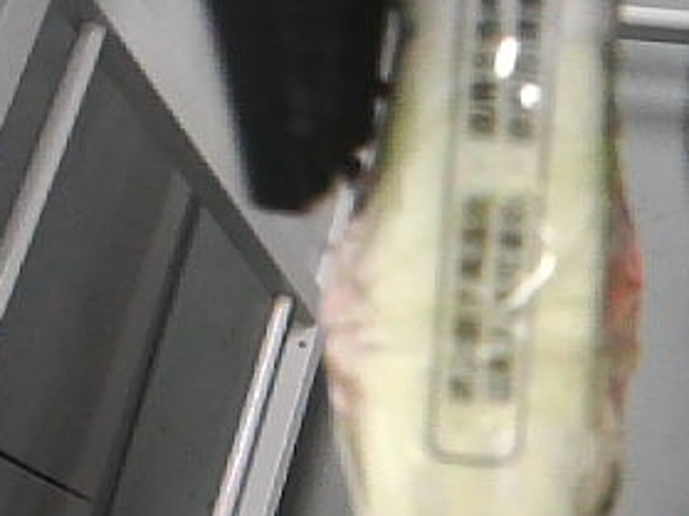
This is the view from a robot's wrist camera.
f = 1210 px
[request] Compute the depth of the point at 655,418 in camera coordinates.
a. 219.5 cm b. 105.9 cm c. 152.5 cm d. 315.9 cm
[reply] b. 105.9 cm
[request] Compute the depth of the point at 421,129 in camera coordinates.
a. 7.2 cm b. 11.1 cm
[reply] a. 7.2 cm
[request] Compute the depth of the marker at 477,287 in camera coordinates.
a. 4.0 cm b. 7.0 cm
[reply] b. 7.0 cm
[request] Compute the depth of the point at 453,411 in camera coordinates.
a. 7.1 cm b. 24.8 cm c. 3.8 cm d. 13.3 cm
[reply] a. 7.1 cm
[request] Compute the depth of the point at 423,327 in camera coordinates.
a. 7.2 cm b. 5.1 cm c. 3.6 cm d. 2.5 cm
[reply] a. 7.2 cm
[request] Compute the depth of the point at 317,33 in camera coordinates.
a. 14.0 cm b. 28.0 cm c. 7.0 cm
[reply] c. 7.0 cm
